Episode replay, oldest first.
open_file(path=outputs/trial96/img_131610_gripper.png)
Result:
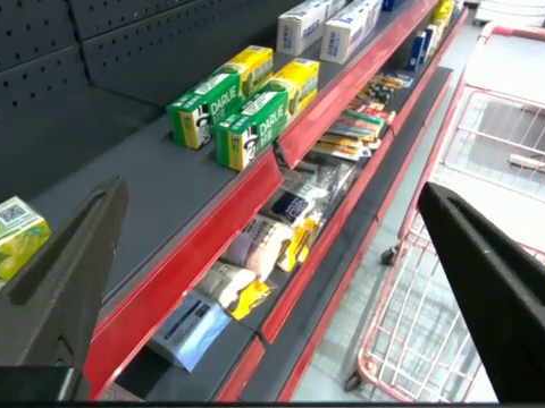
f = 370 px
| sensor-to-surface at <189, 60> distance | 0.584 metres. |
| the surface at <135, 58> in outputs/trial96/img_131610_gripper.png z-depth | 0.581 metres. |
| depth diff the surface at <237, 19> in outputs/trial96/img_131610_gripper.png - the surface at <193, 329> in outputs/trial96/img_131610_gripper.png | 0.120 metres. |
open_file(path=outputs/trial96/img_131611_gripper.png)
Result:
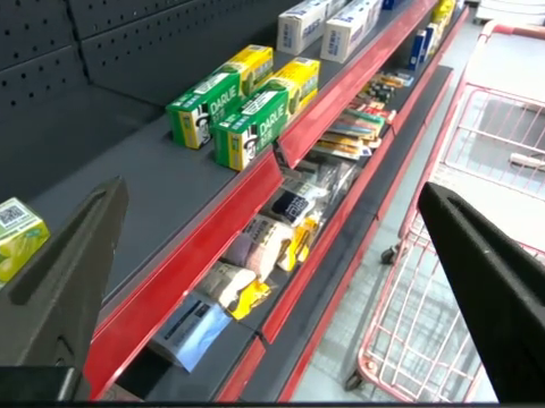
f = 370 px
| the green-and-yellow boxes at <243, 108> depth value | 0.366 metres. |
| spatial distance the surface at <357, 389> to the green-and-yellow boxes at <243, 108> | 1.029 metres. |
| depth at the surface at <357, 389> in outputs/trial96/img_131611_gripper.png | 1.116 metres. |
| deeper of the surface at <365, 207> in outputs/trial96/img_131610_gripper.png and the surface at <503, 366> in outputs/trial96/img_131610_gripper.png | The surface at <365, 207> in outputs/trial96/img_131610_gripper.png. |
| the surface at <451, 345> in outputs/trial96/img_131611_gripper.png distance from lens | 1.239 metres. |
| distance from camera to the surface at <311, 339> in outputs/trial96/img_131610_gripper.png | 1.099 metres. |
